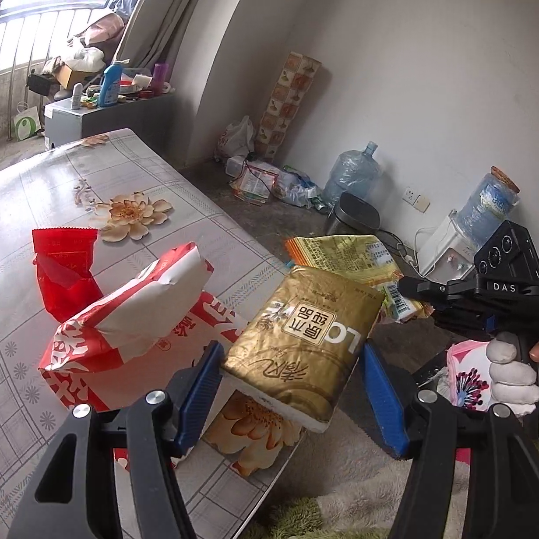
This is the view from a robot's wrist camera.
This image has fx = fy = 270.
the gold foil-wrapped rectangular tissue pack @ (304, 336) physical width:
5 centimetres.
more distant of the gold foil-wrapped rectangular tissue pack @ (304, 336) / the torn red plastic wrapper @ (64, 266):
The torn red plastic wrapper.
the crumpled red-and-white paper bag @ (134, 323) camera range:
13 centimetres.
